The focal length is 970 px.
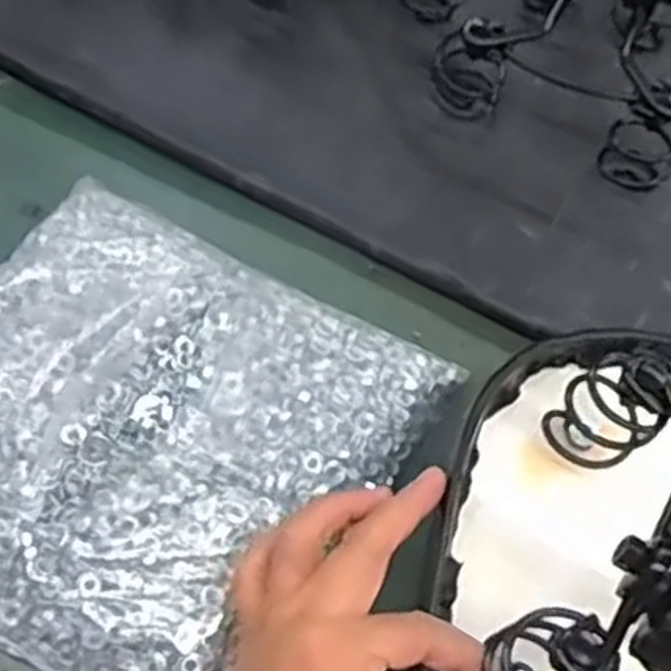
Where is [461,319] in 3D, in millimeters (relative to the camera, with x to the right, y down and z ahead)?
(72, -9, 569)

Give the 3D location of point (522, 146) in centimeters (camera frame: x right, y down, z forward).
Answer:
(11.6, -11.6, 62.3)

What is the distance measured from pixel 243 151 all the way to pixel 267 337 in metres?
0.140

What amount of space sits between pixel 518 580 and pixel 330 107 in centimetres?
32.6

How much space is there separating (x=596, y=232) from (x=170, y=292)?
0.849 feet

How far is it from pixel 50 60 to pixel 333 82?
17.9 centimetres

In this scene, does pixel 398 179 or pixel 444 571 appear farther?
pixel 398 179

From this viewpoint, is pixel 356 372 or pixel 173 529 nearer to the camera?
pixel 173 529

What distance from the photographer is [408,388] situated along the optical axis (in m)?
0.523

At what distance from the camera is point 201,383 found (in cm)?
50.6

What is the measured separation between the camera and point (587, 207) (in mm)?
606

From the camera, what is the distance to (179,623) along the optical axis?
1.455 ft

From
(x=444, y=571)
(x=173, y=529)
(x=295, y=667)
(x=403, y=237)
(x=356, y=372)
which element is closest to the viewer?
(x=295, y=667)

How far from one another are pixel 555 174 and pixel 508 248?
6.5 centimetres

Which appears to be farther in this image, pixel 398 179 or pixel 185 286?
pixel 398 179

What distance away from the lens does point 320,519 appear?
16.16 inches

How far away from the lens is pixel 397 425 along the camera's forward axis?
20.17 inches

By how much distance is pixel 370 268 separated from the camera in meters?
0.575

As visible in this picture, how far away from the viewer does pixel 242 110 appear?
2.016 ft

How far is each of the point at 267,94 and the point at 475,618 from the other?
358mm

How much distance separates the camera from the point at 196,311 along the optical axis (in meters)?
0.518

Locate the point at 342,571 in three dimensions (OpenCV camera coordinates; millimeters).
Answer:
(3, 97, 393)

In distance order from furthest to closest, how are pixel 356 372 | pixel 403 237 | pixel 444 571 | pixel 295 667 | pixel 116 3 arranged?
pixel 116 3
pixel 403 237
pixel 356 372
pixel 444 571
pixel 295 667
